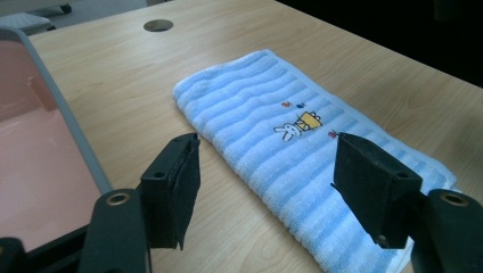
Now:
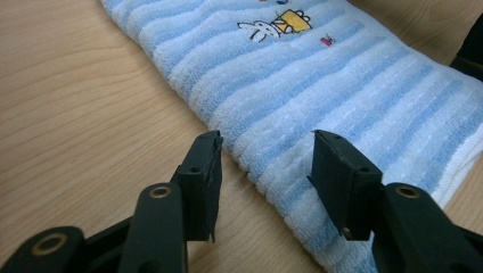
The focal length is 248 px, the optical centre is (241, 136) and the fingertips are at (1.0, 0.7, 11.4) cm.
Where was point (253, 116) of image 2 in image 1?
[290, 193]
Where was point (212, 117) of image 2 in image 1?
[265, 194]
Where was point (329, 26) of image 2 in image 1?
[334, 123]
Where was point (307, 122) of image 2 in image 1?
[323, 195]
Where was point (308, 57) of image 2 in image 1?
[320, 149]
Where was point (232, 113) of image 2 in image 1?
[277, 192]
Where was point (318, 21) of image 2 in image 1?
[326, 119]
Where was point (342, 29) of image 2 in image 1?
[342, 124]
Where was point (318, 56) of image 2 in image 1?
[327, 147]
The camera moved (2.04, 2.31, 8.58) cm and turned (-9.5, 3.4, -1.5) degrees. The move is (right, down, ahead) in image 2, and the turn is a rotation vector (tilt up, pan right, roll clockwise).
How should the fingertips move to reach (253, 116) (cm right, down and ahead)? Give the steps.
Match in image 1: (290, 193)
Lens distortion: small
Without the rotation = (290, 193) rotated by (9.5, -3.4, 1.5) degrees = (273, 152)
Disparity in y = 152 - 116 = 36 px
Pixels from centre = 152 - 136 = 16 px
Depth = (focal length * move down - pixels from centre * move ahead) / disparity = (248 * 2.31 - 16 * 8.58) / 36 = (572.88 - 137.28) / 36 = 435.6 / 36 = 12.1 cm
Right of the camera = (x - centre x) * depth / focal length = (253 - 241) * 12.1 / 248 = 0.6 cm
Down from the camera = (y - centre y) * depth / focal length = (116 - 136) * 12.1 / 248 = -1.0 cm
From the fingertips = (right, down, depth) - fingertips = (0.6, -1.0, 12.1) - (1.0, 0.7, 11.4) = (-0.4, -1.7, 0.7) cm
Between the fingers? maybe
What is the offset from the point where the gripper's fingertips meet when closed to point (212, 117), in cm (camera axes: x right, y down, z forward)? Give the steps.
Match in image 1: (265, 194)
Lens distortion: small
Without the rotation = (265, 194) rotated by (9.5, -3.4, 1.5) degrees = (249, 152)
Disparity in x = 249 - 212 = 37 px
Pixels from centre = 249 - 241 = 8 px
Depth = (focal length * move right - pixels from centre * move ahead) / disparity = (248 * 2.04 - 8 * 8.58) / 37 = (505.92 - 68.64) / 37 = 437.28 / 37 = 11.8 cm
Right of the camera = (x - centre x) * depth / focal length = (212 - 241) * 11.8 / 248 = -1.4 cm
Down from the camera = (y - centre y) * depth / focal length = (117 - 136) * 11.8 / 248 = -0.9 cm
From the fingertips = (right, down, depth) - fingertips = (-1.4, -0.9, 11.8) - (1.0, 0.7, 11.4) = (-2.4, -1.6, 0.4) cm
Between the fingers? maybe
